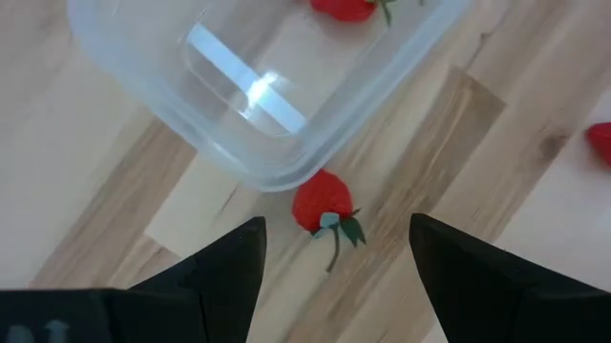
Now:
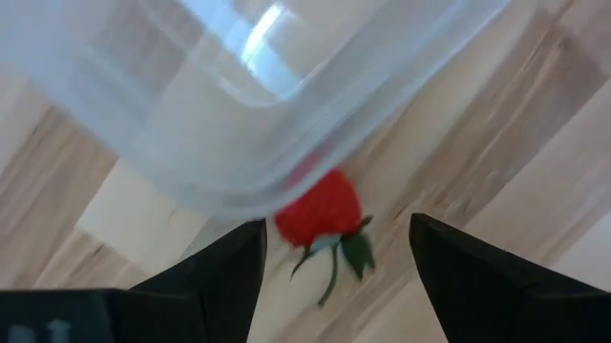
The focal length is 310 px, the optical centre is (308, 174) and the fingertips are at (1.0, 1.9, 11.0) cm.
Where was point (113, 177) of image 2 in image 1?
[180, 185]
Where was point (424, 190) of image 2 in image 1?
[395, 189]
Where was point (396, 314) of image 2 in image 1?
[389, 286]
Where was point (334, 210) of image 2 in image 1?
[334, 198]
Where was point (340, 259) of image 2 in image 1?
[340, 234]
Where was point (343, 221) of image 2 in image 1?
[341, 207]
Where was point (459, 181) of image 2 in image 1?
[419, 181]
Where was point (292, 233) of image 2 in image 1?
[304, 217]
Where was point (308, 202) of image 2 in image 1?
[315, 194]
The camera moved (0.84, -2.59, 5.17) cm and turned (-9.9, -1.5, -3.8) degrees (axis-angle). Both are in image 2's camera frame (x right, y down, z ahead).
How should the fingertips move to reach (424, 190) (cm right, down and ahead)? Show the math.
In image 1: (395, 189)
Lens distortion: small
With the camera's turn undone = (395, 189) rotated by (9.9, 1.5, 3.8) degrees = (405, 141)
Parallax in y = 141 - 190 = -49 px
Pixels from centre = 141 - 174 = -33 px
Depth = (focal length × move down - pixels from centre × move ahead) / parallax = (310 × (-2.59) - (-33) × 5.17) / (-49) = (-802.9 - (-170.61)) / (-49) = -632.29 / (-49) = 12.9 cm
Right of the camera = (x - centre x) × depth / focal length = (424 - 308) × 12.9 / 310 = 4.8 cm
Down from the camera = (y - centre y) × depth / focal length = (190 - 174) × 12.9 / 310 = 0.7 cm
Offset = (right, down, depth) - fingertips = (4.8, 0.7, 12.9) - (1.0, 1.9, 11.0) = (3.8, -1.2, 1.9) cm
Between the fingers? no
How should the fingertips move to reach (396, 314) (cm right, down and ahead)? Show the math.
In image 1: (389, 286)
Lens distortion: small
With the camera's turn undone = (389, 286) rotated by (9.9, 1.5, 3.8) degrees = (388, 234)
Parallax in y = 234 - 314 = -80 px
Pixels from centre = 234 - 174 = 60 px
Depth = (focal length × move down - pixels from centre × move ahead) / parallax = (310 × (-2.59) - 60 × 5.17) / (-80) = (-802.9 - 310.2) / (-80) = -1113.1 / (-80) = 13.9 cm
Right of the camera = (x - centre x) × depth / focal length = (396 - 308) × 13.9 / 310 = 3.9 cm
Down from the camera = (y - centre y) × depth / focal length = (314 - 174) × 13.9 / 310 = 6.3 cm
Offset = (right, down, depth) - fingertips = (3.9, 6.3, 13.9) - (1.0, 1.9, 11.0) = (2.9, 4.4, 2.9) cm
Between the fingers? no
